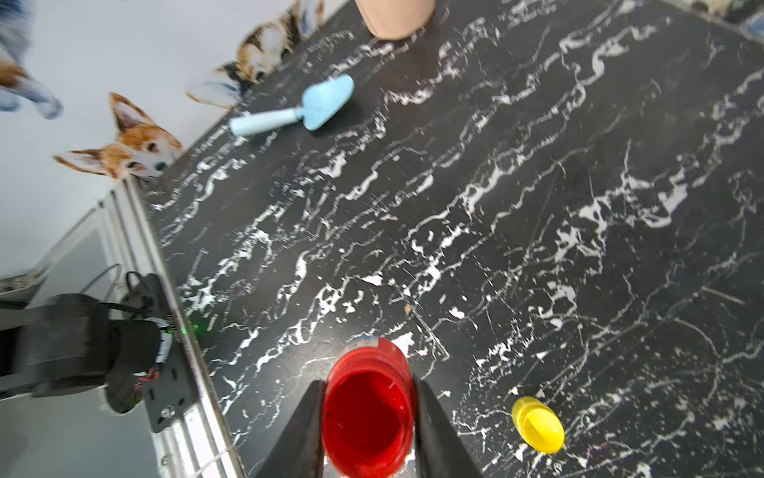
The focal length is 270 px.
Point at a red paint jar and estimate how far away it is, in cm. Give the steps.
Pixel: (367, 422)
Opposite edges: (322, 407), (417, 407)
Size in pixels = 417 - 322 = 95 px
Real size ≈ 2.9 cm
Distance = focal length * real size / size in pixels = 270 * 2.9 / 95 = 8.2 cm
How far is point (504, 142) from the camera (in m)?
0.317
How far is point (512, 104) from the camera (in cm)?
32.6
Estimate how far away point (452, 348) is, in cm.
27.8
